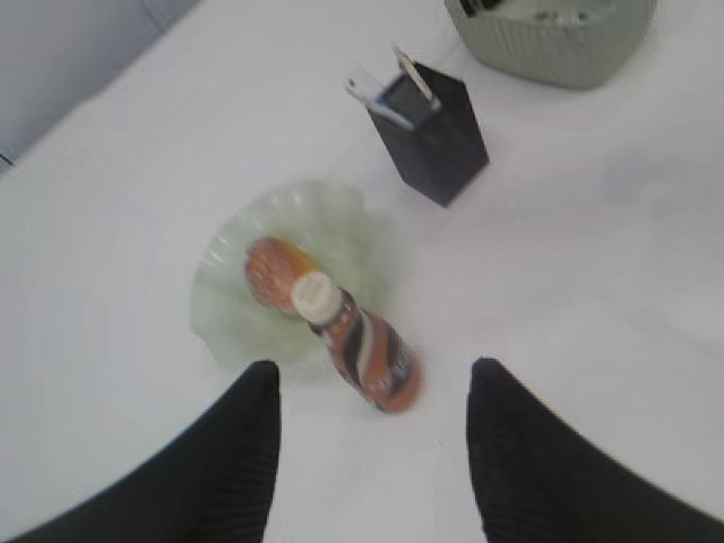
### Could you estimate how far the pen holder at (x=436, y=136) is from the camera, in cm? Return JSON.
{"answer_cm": 52.3}

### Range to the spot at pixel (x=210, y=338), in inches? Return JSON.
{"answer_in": 22.3}

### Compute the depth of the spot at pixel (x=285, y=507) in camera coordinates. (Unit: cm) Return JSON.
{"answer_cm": 48.0}

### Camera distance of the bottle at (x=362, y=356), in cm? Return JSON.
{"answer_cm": 41.3}

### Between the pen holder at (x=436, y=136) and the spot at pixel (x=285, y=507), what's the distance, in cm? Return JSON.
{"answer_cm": 35.7}

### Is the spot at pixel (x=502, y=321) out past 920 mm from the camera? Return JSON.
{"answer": false}

